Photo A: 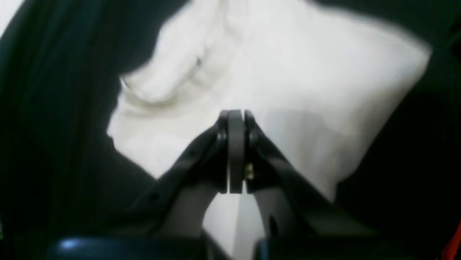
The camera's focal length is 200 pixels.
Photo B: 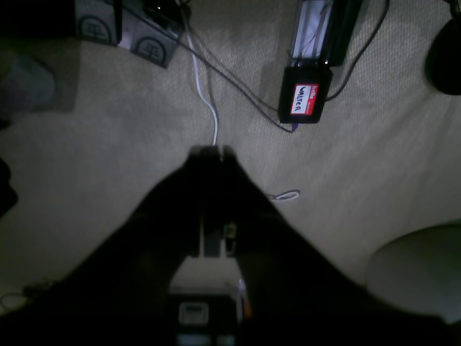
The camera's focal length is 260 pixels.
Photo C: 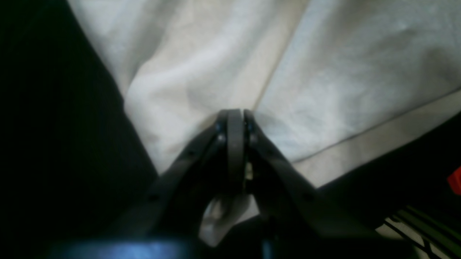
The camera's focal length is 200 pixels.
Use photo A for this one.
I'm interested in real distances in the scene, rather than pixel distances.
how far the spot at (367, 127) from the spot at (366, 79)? 43 mm
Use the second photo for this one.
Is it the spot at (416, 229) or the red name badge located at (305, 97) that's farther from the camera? the spot at (416, 229)
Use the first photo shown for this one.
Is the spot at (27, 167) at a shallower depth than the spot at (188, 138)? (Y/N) N
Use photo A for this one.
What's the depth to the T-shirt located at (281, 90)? 196 mm
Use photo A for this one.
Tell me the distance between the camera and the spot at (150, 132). 232 mm
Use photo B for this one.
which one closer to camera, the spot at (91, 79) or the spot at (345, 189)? the spot at (91, 79)
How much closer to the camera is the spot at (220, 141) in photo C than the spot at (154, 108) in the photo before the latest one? 549 mm
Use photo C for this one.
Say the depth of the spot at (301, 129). 129 mm
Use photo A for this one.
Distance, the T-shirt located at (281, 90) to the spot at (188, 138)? 110 mm
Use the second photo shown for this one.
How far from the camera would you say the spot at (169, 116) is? 664 mm
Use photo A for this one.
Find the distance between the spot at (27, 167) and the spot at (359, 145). 421 mm
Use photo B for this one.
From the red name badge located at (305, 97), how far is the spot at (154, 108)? 362 mm
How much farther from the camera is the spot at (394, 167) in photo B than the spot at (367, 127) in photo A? 614 mm
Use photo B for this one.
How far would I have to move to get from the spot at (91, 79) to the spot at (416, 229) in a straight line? 1135 mm
